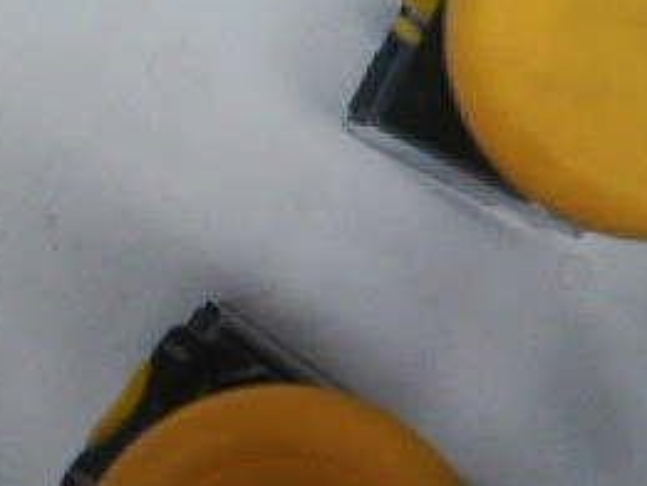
estimated depth of the surface at x=199, y=442 ... 109 mm
the surface at x=73, y=333 or the surface at x=578, y=137 nearer camera ... the surface at x=578, y=137
measured depth of the surface at x=204, y=440 ... 109 mm
depth of the surface at x=48, y=266 ... 181 mm
